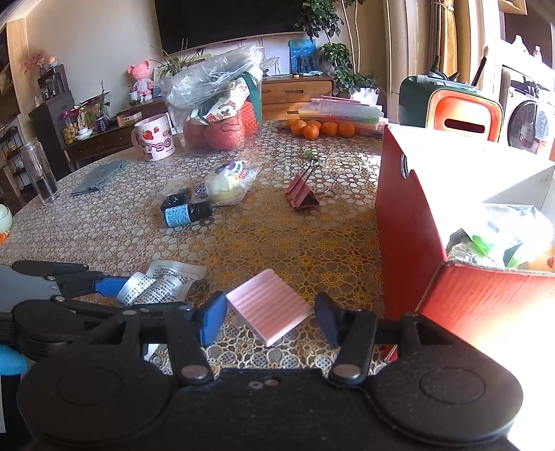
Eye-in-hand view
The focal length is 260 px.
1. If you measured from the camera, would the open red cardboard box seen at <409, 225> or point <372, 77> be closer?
the open red cardboard box seen at <409, 225>
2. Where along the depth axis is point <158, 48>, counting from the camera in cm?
about 155.6 cm
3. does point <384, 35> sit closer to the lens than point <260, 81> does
no
